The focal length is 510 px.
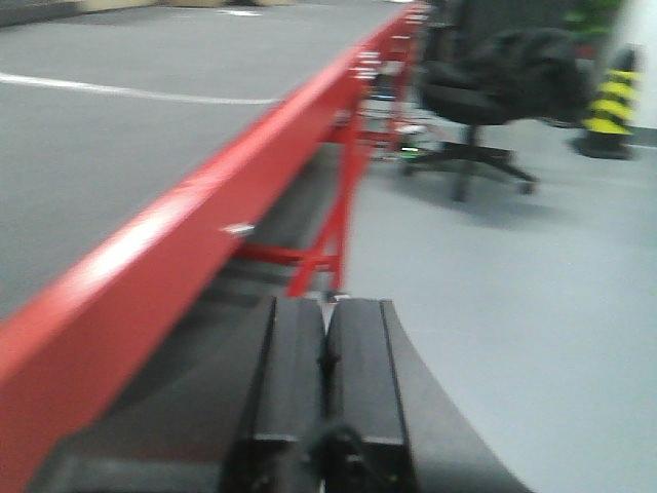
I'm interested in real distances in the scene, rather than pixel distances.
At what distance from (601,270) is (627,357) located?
0.605 m

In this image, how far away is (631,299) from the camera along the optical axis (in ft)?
7.089

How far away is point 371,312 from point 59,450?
0.212 feet

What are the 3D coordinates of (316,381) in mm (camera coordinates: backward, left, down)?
(-96, 0, 28)

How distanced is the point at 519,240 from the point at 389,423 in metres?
2.650

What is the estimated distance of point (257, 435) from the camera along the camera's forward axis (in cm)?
8.2

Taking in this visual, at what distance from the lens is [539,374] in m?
1.735

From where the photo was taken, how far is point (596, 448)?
1483 mm

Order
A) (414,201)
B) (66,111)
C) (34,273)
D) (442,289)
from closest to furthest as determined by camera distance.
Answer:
1. (34,273)
2. (66,111)
3. (442,289)
4. (414,201)

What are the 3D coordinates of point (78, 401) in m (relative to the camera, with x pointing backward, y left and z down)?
(-0.325, 0.142, 0.105)

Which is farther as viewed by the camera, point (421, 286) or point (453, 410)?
point (421, 286)

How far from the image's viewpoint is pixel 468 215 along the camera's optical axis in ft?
9.118

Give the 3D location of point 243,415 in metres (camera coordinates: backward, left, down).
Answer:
(-0.079, 0.011, 0.028)

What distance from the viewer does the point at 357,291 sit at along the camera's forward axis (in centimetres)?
205.9

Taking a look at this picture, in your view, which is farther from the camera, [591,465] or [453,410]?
[591,465]

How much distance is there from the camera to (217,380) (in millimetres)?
88

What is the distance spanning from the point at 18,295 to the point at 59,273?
0.031m

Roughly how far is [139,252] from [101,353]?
0.237 ft

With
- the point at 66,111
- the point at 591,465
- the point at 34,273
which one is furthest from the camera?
the point at 591,465

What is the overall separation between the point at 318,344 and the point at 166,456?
0.045 m

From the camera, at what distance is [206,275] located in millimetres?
507

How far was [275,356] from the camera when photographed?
0.101 metres

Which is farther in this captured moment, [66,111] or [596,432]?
[596,432]
